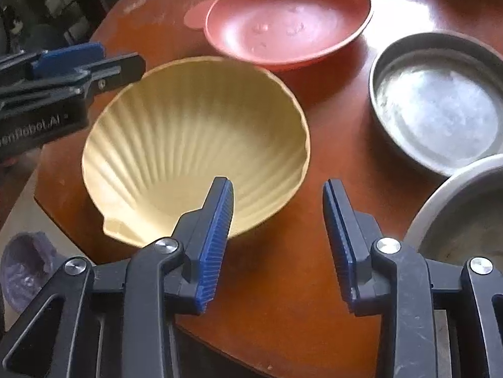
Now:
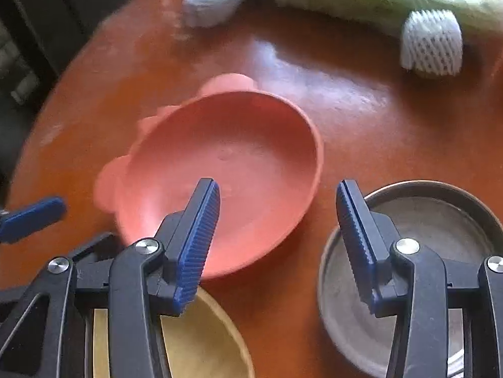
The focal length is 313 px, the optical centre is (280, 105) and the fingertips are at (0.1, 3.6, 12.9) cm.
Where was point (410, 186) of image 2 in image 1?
[443, 38]
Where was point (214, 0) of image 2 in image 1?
out of view
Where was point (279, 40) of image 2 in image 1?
out of view
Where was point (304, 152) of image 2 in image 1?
[359, 9]
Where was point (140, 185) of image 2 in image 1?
[224, 17]
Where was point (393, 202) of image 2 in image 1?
[429, 50]
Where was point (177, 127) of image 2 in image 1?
out of view
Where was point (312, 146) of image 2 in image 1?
[366, 4]
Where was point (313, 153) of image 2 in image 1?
[366, 10]
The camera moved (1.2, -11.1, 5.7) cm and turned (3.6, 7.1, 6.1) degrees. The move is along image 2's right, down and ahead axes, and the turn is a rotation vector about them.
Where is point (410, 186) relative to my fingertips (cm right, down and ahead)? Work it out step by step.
Same point in image 1: (443, 38)
Lens distortion: too large to triangulate
Depth by eye ≈ 19.6 cm
Right of the camera ≈ 8.9 cm
Down from the camera ≈ 5.6 cm
Offset = (right, down, depth) − fingertips = (8.9, 5.6, 19.6) − (0.1, 3.6, 12.9) = (8.8, 2.0, 6.7) cm
Between the fingers? no
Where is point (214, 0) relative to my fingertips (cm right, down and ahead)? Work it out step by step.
Same point in image 1: out of view, so can't triangulate
Depth by eye ≈ 33.0 cm
Right of the camera ≈ -7.4 cm
Down from the camera ≈ -11.7 cm
Offset = (right, down, depth) − fingertips = (-7.4, -11.7, 33.0) − (0.1, 3.6, 12.9) = (-7.5, -15.3, 20.1) cm
Between the fingers? no
